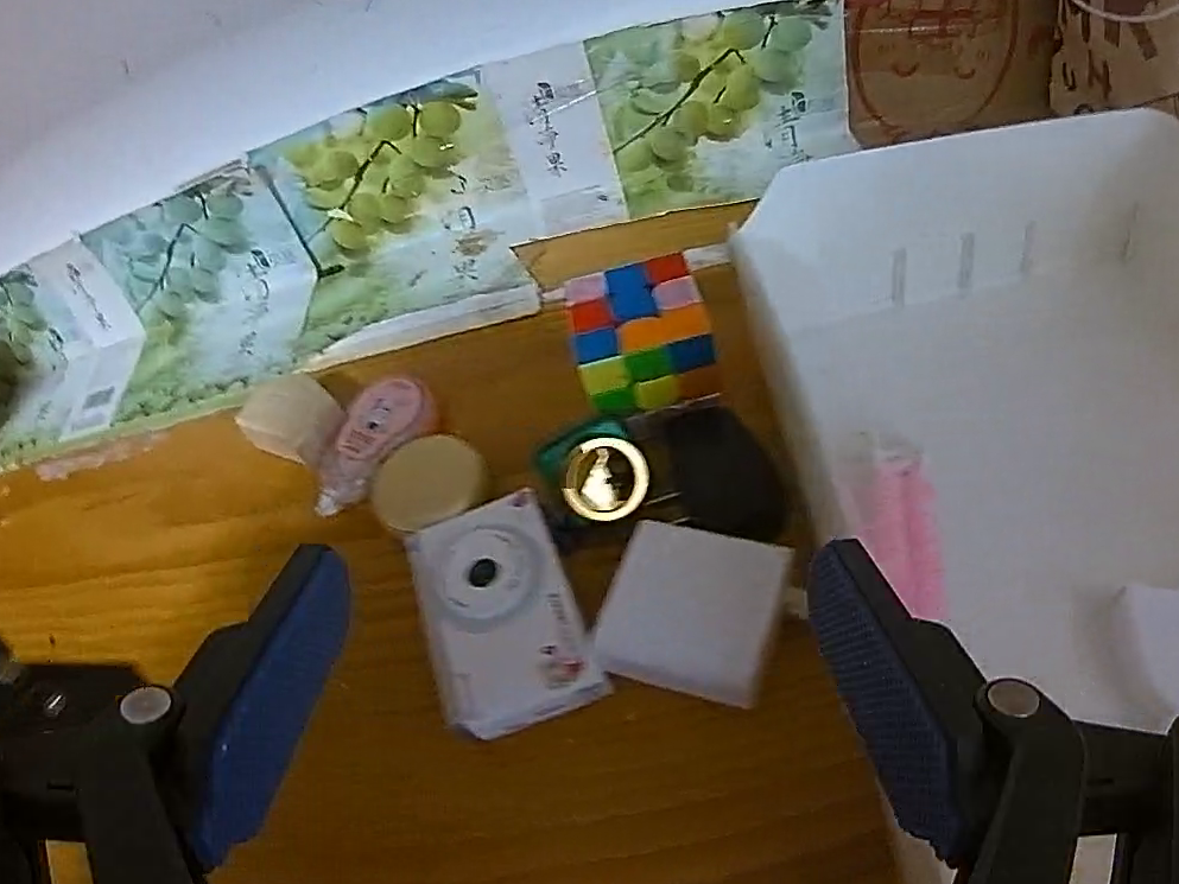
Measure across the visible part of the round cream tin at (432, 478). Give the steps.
True span ≈ 5.4 cm
Edge pixels: (372, 505), (482, 457)
Span in pixels = √((482 − 372)² + (505 − 457)²) = 120 px
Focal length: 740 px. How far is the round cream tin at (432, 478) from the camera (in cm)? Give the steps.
Depth = focal length × true span / span in pixels = 740 × 5.4 / 120 = 33.3 cm
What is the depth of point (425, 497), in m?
0.307
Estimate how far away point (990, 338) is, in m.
0.309
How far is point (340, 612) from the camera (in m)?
0.107
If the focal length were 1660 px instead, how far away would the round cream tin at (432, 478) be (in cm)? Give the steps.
Depth = focal length × true span / span in pixels = 1660 × 5.4 / 120 = 74.7 cm
